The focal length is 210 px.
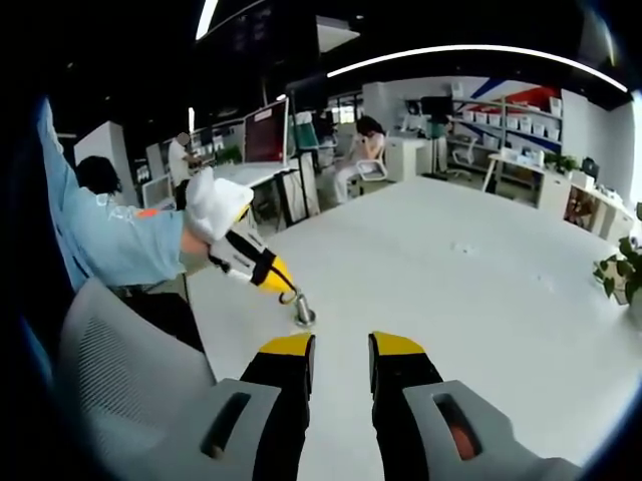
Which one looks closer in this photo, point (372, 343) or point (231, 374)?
point (372, 343)

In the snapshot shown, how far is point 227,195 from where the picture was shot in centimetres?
21.0

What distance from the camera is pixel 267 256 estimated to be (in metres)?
0.296

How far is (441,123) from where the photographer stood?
320.3 cm

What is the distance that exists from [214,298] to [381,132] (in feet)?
7.333

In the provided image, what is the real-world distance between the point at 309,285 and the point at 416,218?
417mm

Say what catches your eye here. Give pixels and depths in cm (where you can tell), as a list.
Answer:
- short threaded stud (303,313): 32.8 cm
- mesh chair (110,371)
- washer (289,297)

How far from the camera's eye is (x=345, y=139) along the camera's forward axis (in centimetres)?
394.3

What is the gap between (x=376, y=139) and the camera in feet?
6.830

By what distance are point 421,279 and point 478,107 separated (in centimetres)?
560.6

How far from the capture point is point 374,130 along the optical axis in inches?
79.69

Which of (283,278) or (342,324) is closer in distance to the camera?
(283,278)

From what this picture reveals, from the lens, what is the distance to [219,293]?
0.433m

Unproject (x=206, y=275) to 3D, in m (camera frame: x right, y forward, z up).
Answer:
(-0.355, 0.498, -0.097)

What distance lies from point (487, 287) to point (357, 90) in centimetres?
619.5

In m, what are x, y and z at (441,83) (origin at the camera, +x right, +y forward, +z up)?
(2.755, 3.912, 4.076)

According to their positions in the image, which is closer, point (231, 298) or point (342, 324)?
point (342, 324)

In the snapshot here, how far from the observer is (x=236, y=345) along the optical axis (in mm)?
310
